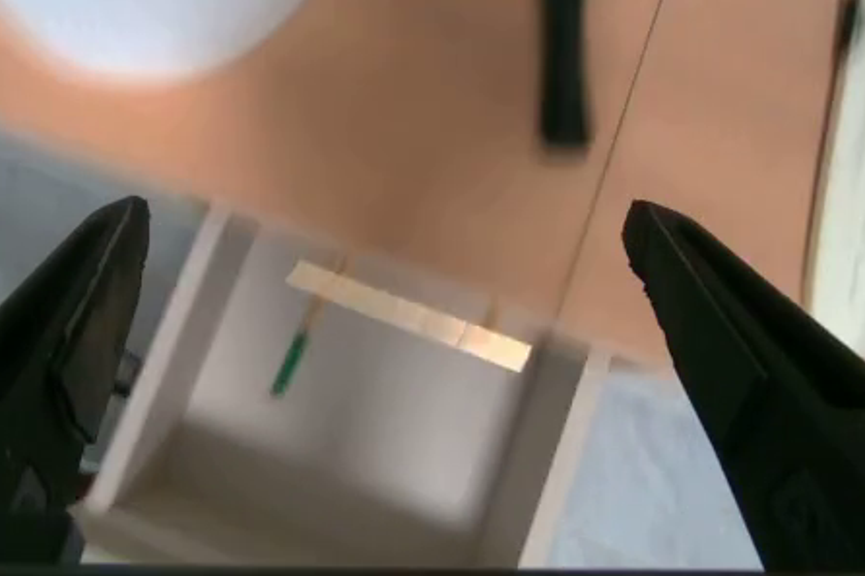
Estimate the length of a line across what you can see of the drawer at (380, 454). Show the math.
True span ~ 35.1 cm
Opposite edges: (142, 375), (554, 513)
Span in pixels = sqrt((554 - 142)**2 + (513 - 375)**2) = 434 px
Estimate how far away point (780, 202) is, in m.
0.28
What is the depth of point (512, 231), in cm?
27.2
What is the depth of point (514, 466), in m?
0.61
